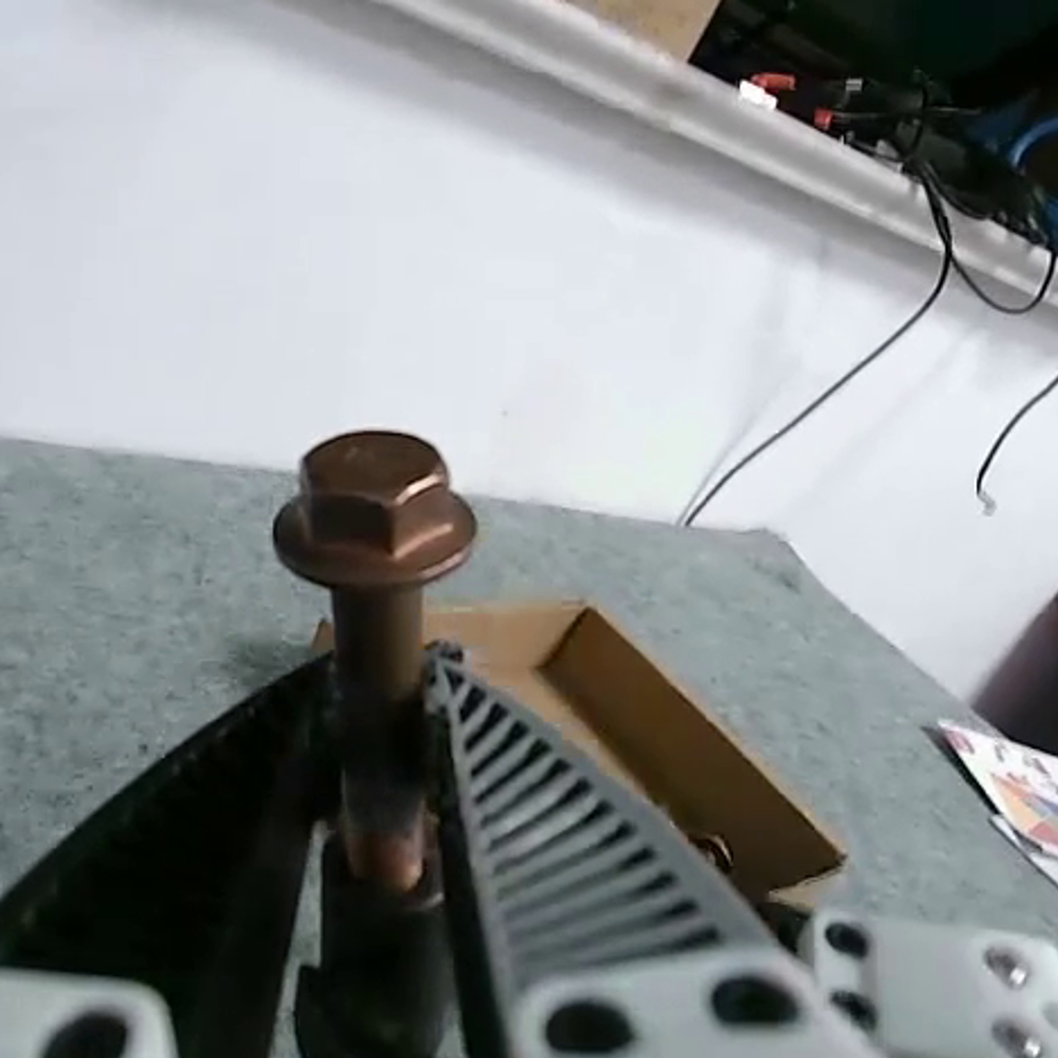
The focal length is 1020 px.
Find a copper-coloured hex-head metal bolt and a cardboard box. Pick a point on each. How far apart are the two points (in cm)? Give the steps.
Copper-coloured hex-head metal bolt: at (377, 524), depth ≈ 10.4 cm
Cardboard box: at (558, 655), depth ≈ 47.3 cm
Difference across the image ≈ 9.9 cm
Depth difference = 47.3 - 10.4 = 36.9 cm
Total distance = √(difference across the image² + depth difference²) = √(9.9² + 36.9²) = 38.2 cm
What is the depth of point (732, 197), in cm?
58.8
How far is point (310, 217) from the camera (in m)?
0.482
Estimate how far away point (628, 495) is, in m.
0.700
